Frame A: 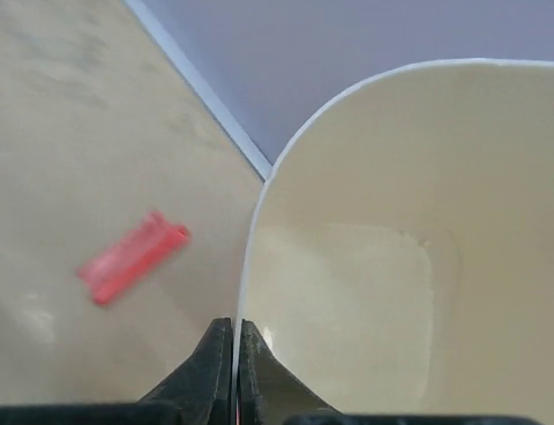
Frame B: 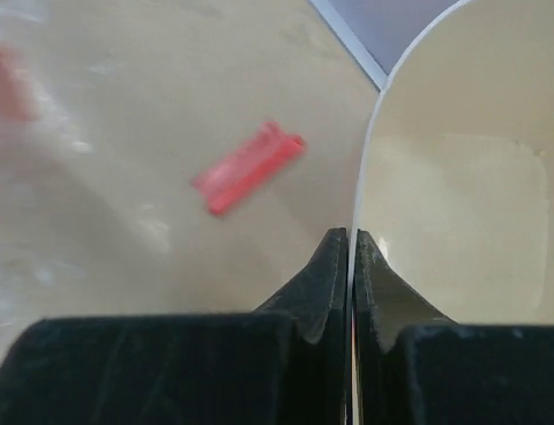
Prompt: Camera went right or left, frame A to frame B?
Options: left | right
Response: left

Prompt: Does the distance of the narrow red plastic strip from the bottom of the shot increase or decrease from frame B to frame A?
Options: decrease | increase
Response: decrease

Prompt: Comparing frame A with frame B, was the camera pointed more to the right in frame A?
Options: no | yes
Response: yes

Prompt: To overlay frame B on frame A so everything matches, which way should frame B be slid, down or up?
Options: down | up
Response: down

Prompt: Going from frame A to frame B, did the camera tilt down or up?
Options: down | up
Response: down

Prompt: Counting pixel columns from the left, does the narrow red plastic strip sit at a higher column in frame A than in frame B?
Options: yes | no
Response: no

